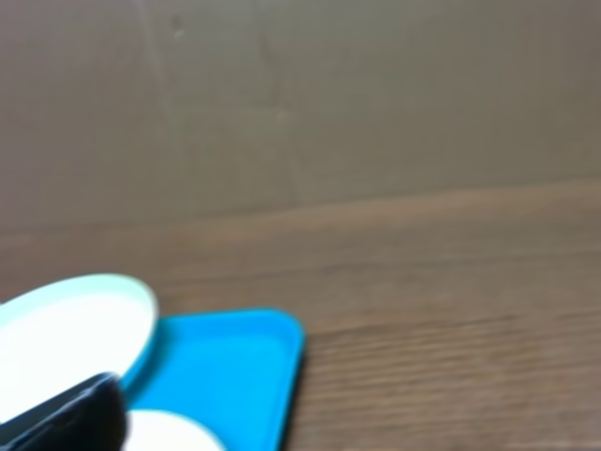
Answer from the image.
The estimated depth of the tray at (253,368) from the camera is 15 inches.
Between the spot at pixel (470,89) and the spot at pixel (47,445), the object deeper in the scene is the spot at pixel (470,89).
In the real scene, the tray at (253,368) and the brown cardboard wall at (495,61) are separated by 16 inches, point to point.
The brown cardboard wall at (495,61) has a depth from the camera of 21 inches.
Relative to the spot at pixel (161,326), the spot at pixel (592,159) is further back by 4 inches.
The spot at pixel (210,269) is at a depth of 22 inches.
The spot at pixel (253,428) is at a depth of 13 inches.
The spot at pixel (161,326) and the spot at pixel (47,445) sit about 15 inches from each other.
